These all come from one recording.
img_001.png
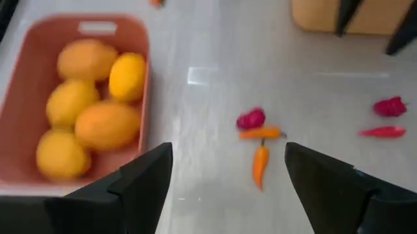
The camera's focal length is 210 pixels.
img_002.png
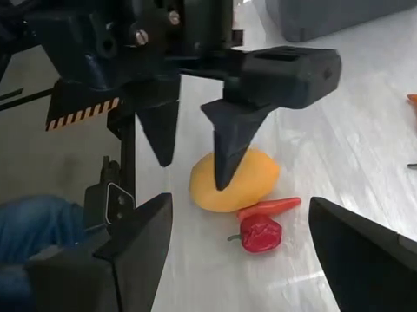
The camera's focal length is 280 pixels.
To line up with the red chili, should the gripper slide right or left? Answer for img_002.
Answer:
right
